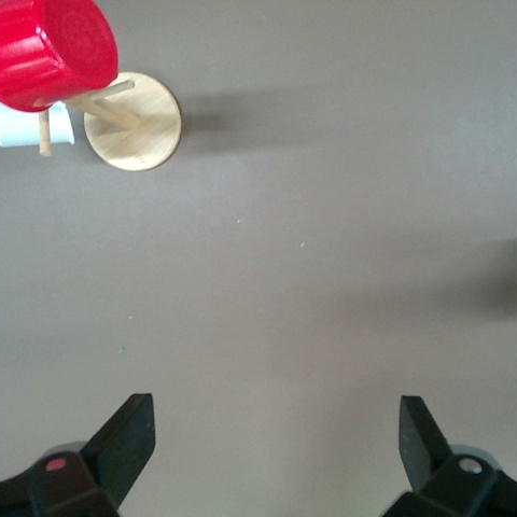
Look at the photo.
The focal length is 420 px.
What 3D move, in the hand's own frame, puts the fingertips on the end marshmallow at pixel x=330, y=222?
I can't tell, because I don't see any end marshmallow.
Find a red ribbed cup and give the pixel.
x=36, y=49
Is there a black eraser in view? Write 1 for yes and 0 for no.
0
